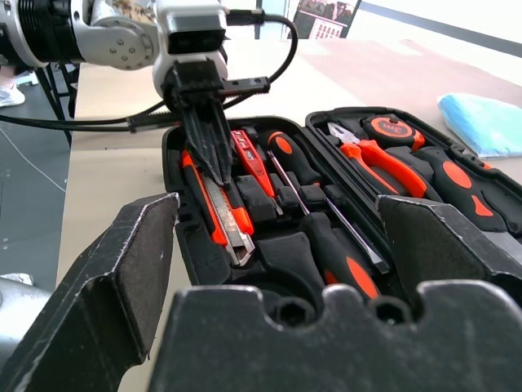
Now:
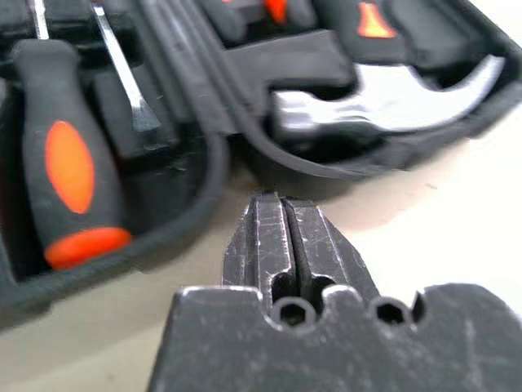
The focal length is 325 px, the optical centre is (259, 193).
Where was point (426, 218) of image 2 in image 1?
out of view
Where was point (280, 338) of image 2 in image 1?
on the gripper
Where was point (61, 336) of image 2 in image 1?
out of view
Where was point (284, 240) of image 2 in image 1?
out of view
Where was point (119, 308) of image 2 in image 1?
out of view
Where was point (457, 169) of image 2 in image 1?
hidden
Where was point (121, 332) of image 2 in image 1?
out of view
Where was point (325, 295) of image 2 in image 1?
on the gripper
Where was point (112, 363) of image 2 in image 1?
out of view
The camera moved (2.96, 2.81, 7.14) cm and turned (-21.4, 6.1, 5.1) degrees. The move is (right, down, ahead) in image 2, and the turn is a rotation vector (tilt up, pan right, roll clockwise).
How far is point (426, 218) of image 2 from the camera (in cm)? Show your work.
Same point in image 1: out of view, so can't triangulate
Depth ≈ 12.9 cm
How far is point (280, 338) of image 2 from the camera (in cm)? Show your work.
Same point in image 1: it moves with the camera, so can't triangulate
Depth ≈ 4.4 cm
